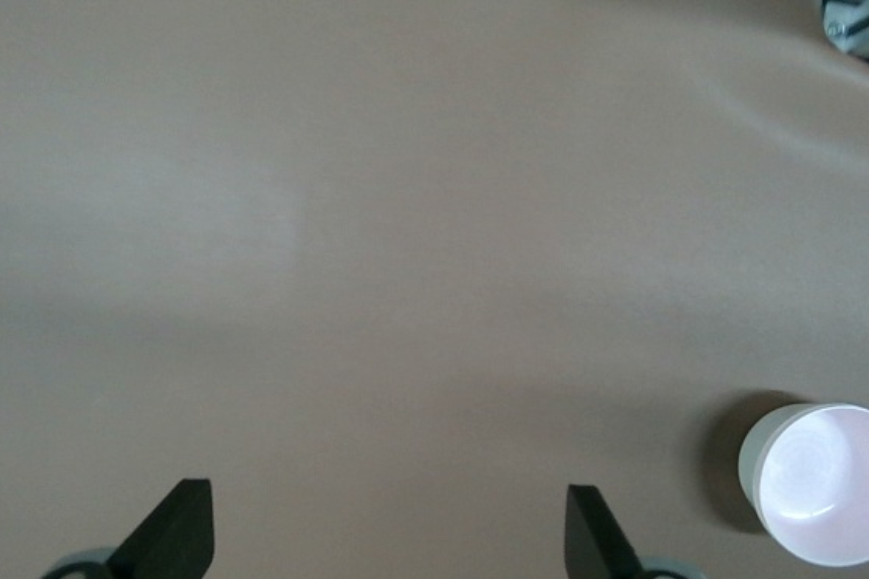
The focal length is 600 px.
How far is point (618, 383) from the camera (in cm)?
47.9
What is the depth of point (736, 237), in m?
0.47
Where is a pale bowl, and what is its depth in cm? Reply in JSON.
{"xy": [829, 483], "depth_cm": 45.9}
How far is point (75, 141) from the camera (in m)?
0.47
